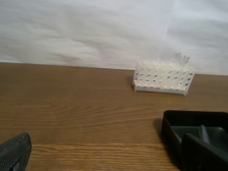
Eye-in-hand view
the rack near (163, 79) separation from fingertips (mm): 436
